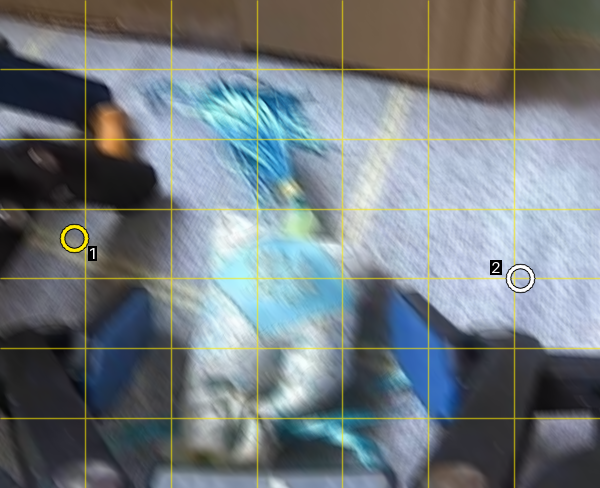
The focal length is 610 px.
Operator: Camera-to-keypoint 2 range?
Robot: 174 mm from the camera.
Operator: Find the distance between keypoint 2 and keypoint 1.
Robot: Close to 136 mm.
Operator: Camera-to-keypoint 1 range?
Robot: The depth is 186 mm.
